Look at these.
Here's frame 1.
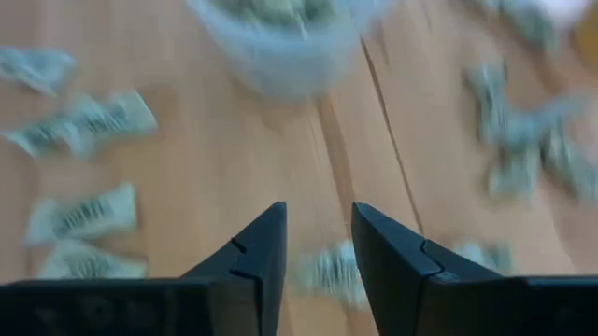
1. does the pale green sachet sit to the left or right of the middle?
left
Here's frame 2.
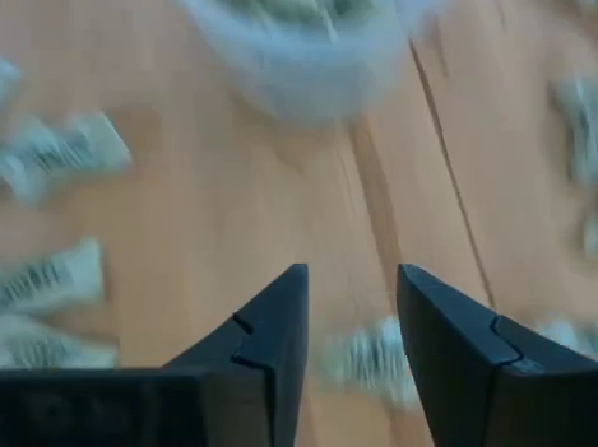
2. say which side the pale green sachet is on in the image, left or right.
left
